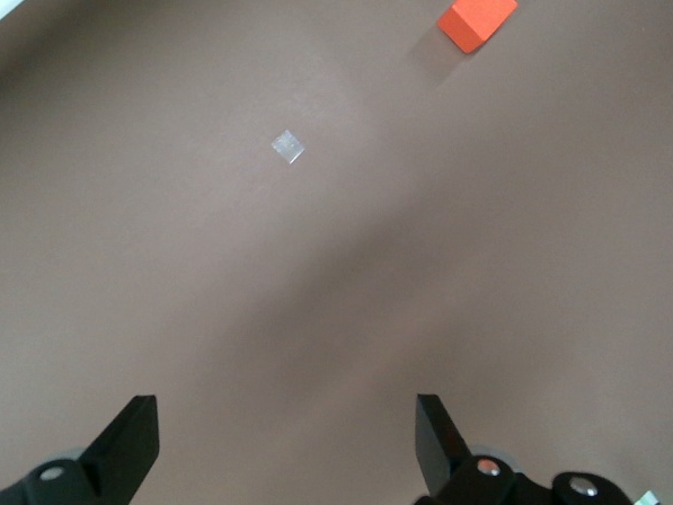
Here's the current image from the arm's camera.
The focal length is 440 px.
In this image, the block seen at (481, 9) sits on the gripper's right.
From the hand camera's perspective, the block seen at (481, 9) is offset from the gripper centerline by 27 centimeters up.
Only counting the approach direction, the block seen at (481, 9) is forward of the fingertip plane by 29 centimeters.
